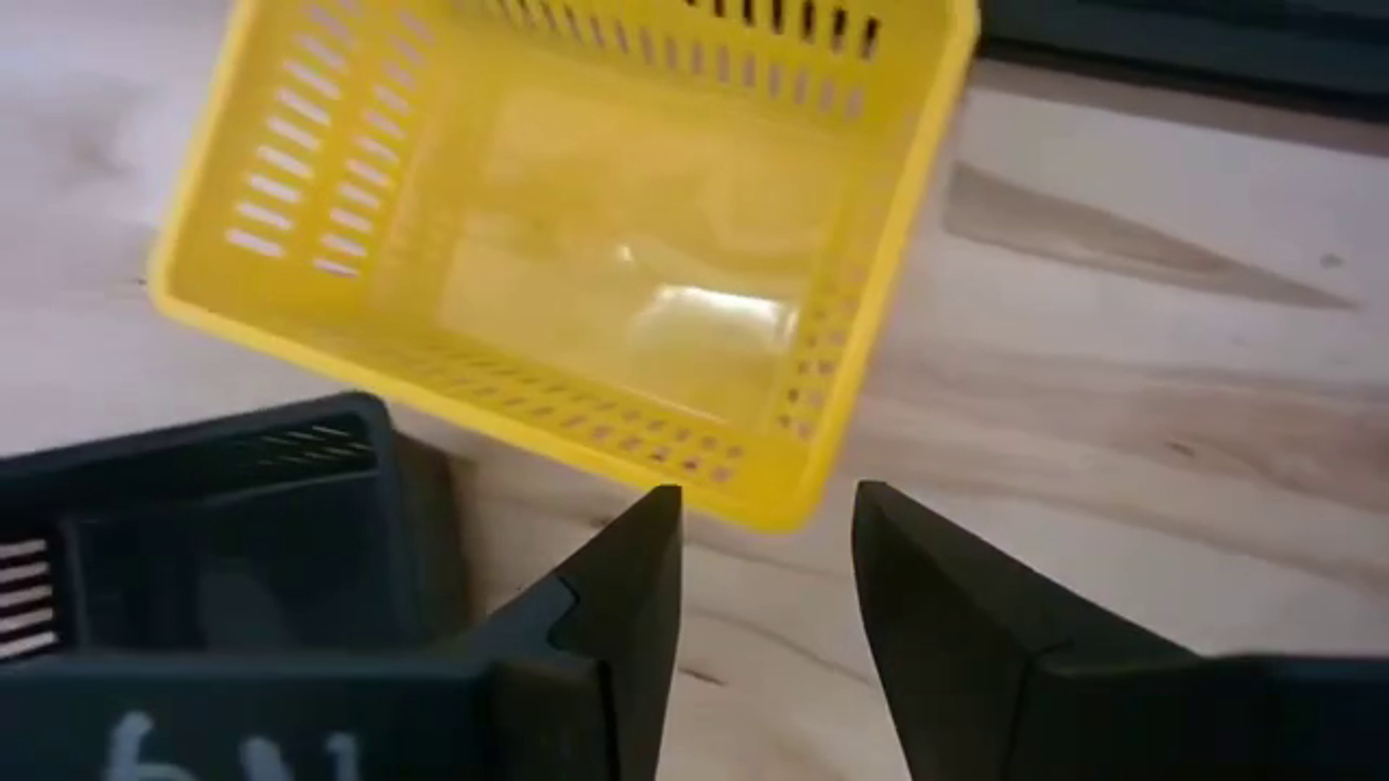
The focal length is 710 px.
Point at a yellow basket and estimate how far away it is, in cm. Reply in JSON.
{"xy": [576, 207], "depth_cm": 20.5}
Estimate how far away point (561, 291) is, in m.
0.20
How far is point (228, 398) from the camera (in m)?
0.22
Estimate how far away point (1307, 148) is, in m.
0.18
